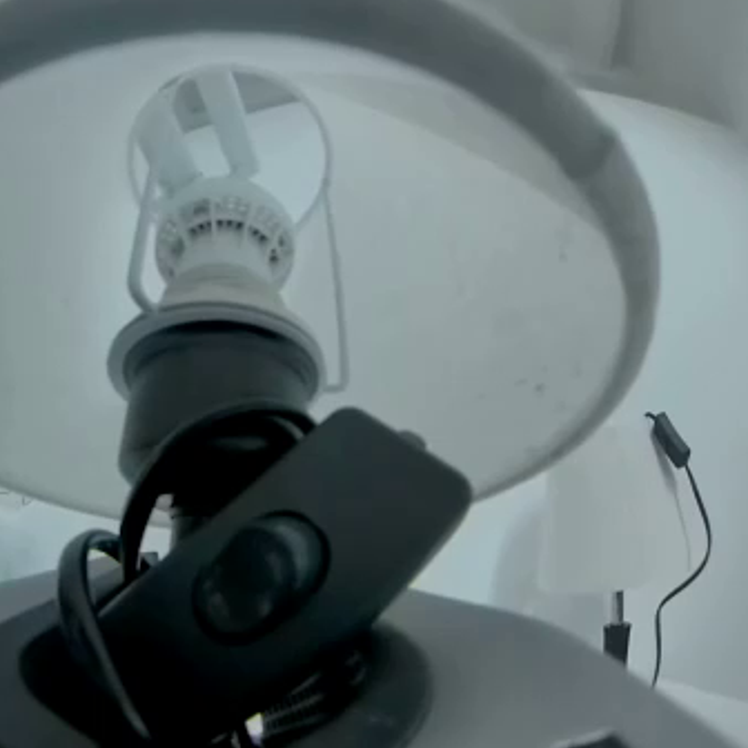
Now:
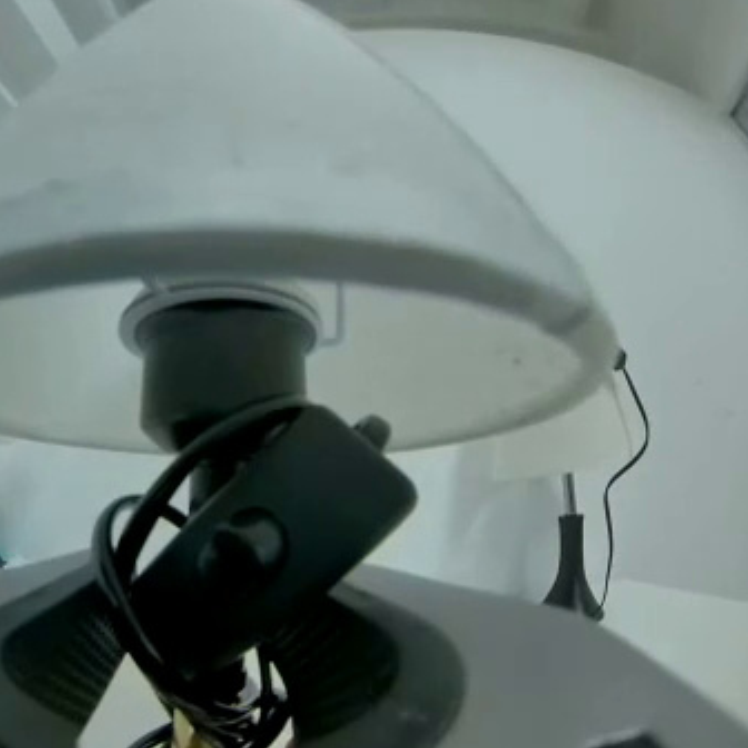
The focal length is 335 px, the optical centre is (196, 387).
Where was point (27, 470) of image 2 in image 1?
[38, 535]
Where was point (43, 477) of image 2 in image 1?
[53, 544]
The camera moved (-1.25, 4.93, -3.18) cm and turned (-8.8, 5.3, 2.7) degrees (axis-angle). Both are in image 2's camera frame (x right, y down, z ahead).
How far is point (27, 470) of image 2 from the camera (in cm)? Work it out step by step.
In image 1: (38, 535)
Lens distortion: too large to triangulate
Depth by eye: about 70.4 cm
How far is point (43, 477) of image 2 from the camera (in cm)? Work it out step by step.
In image 1: (53, 544)
Lens distortion: too large to triangulate
Depth by eye: about 68.4 cm
